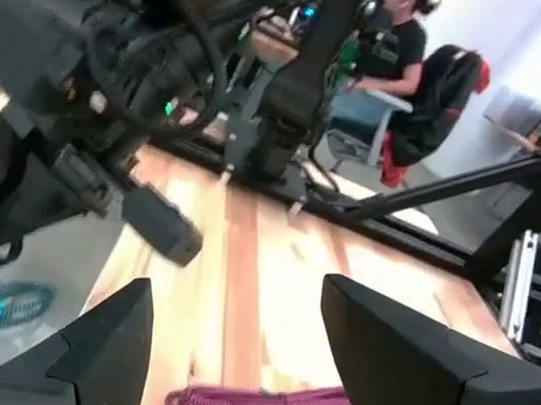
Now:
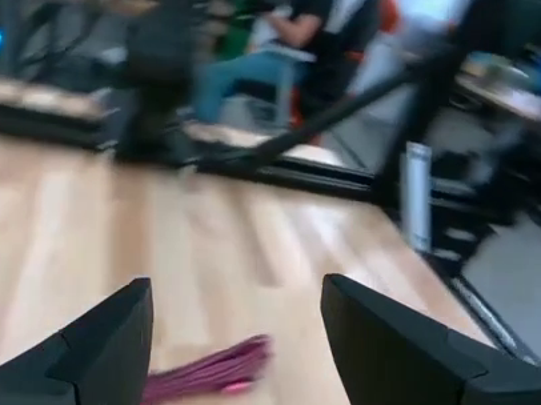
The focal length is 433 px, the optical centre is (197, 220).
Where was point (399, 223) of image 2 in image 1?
[497, 307]
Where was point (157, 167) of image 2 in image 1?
[268, 198]
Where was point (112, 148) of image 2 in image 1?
[229, 172]
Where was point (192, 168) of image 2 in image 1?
[300, 206]
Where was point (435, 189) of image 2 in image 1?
[535, 281]
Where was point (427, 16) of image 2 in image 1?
[537, 98]
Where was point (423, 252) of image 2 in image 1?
[513, 340]
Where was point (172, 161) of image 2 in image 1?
[283, 196]
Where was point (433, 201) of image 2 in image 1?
[534, 295]
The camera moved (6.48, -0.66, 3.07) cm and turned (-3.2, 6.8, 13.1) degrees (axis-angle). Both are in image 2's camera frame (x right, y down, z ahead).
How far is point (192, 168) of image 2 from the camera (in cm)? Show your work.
Match in image 1: (300, 206)
Lens distortion: small
With the camera's turn undone = (300, 206) rotated by (3.2, -6.8, -13.1) degrees = (239, 166)
Shift in x = 239 − 192 = 47 px
Pixels from centre = 239 − 197 = 42 px
Depth = (focal length × move right − pixels from centre × move ahead) ÷ shift = (433 × 6.48 − 42 × 3.07) ÷ 47 = (2805.84 − 128.94) ÷ 47 = 2676.9 ÷ 47 = 57.0 cm
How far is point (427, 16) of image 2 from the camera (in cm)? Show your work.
Match in image 1: (537, 98)
Lens distortion: too large to triangulate
Estimated depth ≈ 360.7 cm
